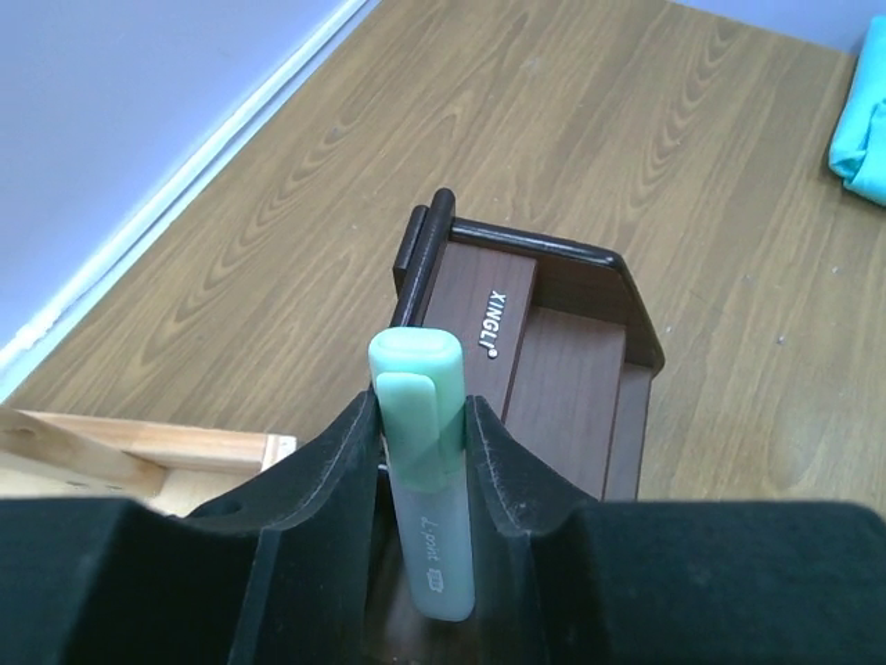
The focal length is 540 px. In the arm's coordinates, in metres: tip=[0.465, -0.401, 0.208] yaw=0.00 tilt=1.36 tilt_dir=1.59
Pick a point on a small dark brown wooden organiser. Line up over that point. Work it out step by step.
Small dark brown wooden organiser: pixel (573, 363)
Spot straight below the gripper: (423, 407)
Offset right in the picture ≈ 0.058 m
Offset up in the picture ≈ 0.053 m
Picture right, in the arm's axes = (cos(yaw), sin(yaw)) = (cos(0.00), sin(0.00)) = (1.000, 0.000)
Picture up, in the arm's axes = (-sin(yaw), cos(yaw)) = (0.000, 1.000)
Move = offset right × picture right + offset up × picture up = 0.058 × (1.000, 0.000) + 0.053 × (0.000, 1.000) = (0.058, 0.053) m
Target = tip + move = (0.465, -0.401) + (0.058, 0.053) = (0.523, -0.348) m
Distance to move = √(0.058² + 0.053²) = 0.079 m
Lined up already (within 0.02 m)? 0.079 ≥ 0.02, so no
